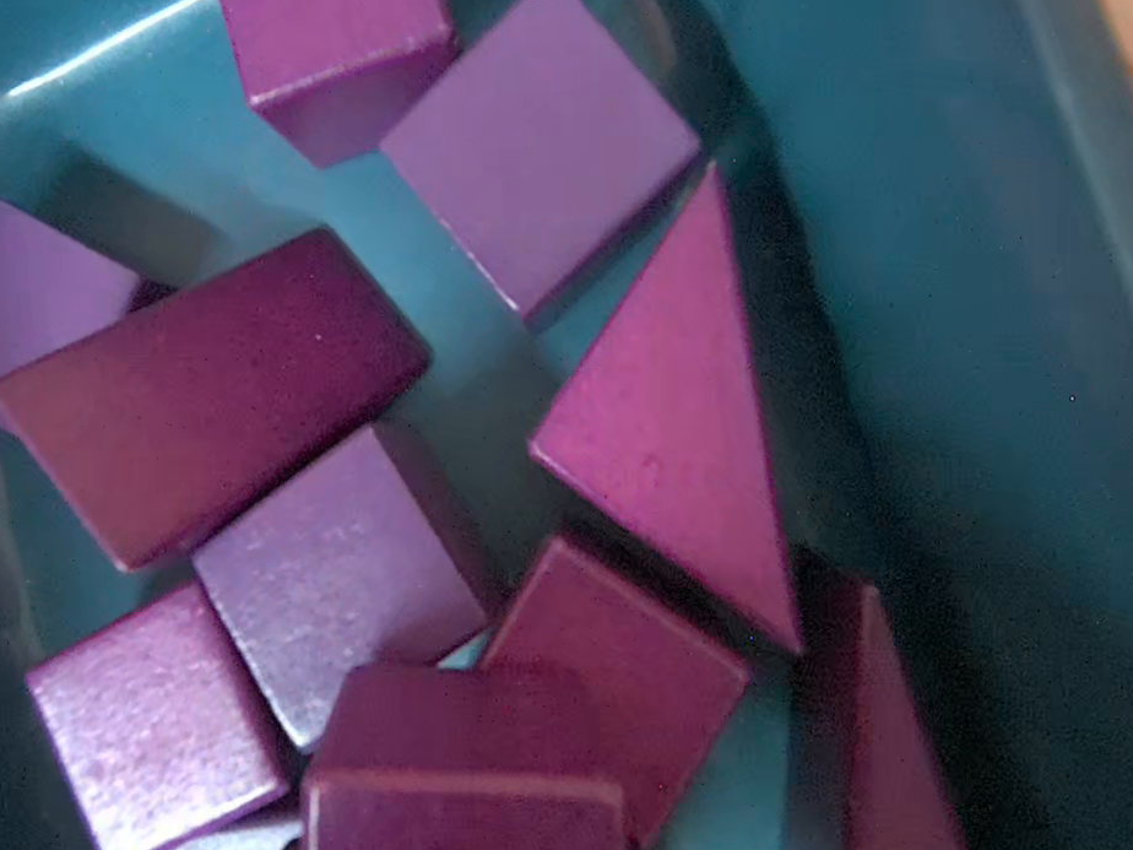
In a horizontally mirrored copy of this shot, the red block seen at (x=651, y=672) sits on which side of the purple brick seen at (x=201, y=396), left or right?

left

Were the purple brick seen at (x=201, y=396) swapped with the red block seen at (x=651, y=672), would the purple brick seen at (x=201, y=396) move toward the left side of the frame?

no

